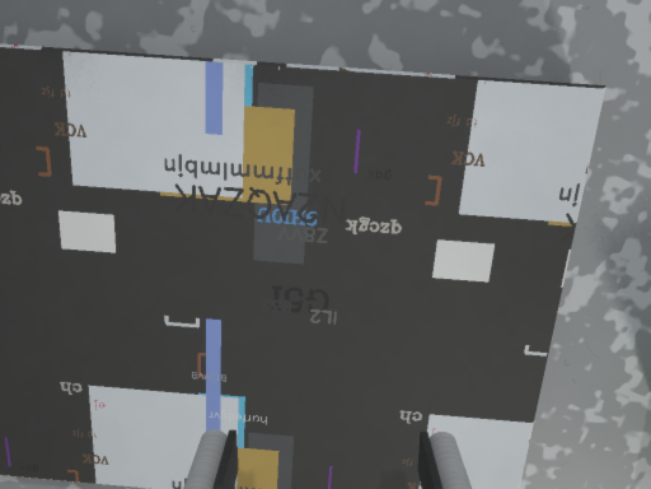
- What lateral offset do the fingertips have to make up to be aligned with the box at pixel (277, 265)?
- 1.4 centimeters left
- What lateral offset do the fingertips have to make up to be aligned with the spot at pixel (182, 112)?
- 3.8 centimeters left
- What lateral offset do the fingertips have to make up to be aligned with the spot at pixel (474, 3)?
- 4.0 centimeters right
